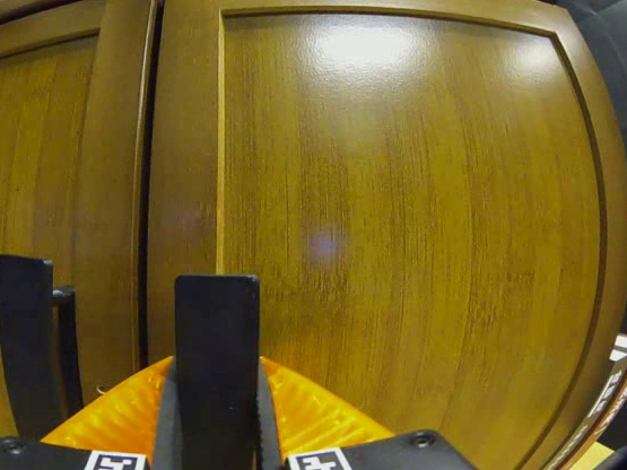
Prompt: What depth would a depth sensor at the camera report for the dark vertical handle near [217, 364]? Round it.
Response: 4 in

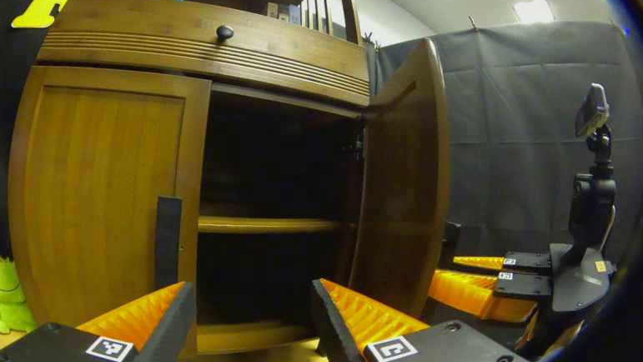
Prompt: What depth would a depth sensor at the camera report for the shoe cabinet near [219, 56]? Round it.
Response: 13 in

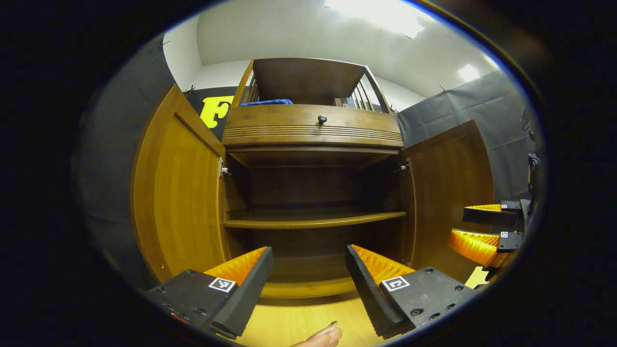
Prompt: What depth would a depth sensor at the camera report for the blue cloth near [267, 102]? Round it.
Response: 18 in

